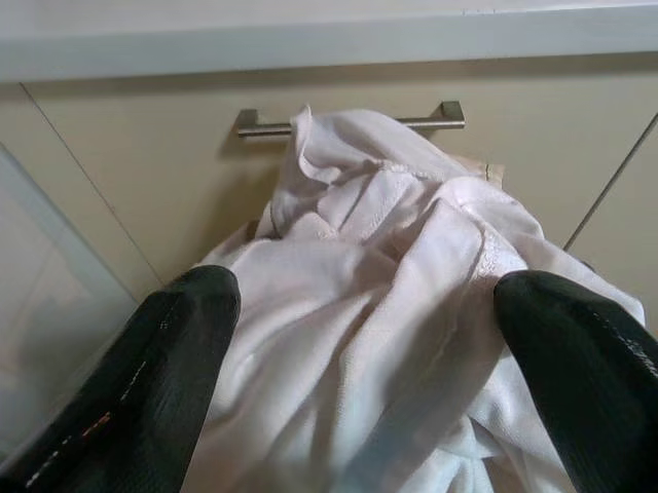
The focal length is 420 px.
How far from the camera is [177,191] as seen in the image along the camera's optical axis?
1.481ft

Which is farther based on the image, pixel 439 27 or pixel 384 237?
pixel 439 27

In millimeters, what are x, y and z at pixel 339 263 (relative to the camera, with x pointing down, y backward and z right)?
(6, -132, 2)

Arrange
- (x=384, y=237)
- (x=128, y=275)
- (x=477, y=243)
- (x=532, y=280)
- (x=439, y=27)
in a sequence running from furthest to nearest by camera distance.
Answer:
(x=128, y=275), (x=439, y=27), (x=384, y=237), (x=477, y=243), (x=532, y=280)

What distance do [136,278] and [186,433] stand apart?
0.563 metres

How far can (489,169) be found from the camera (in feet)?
1.226

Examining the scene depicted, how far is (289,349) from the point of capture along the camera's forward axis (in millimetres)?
106

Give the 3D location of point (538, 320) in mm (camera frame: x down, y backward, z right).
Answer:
(15, -83, 41)

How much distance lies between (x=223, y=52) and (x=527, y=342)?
297mm

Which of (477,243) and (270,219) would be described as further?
(270,219)

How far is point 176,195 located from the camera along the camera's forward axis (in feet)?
1.504

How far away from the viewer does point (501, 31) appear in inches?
11.34

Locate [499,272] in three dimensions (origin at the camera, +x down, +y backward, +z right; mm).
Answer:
(7, -109, 44)

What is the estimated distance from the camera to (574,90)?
0.331 m

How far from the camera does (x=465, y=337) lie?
99 millimetres

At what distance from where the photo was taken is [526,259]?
14.3 cm

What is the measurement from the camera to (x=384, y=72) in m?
0.320

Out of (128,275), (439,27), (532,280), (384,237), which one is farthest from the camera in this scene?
(128,275)

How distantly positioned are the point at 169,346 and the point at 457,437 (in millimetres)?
72

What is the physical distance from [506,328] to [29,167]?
435 mm

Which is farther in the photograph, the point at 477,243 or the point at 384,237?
the point at 384,237

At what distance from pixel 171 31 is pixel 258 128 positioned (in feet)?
0.311

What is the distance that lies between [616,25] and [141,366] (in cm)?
35.3
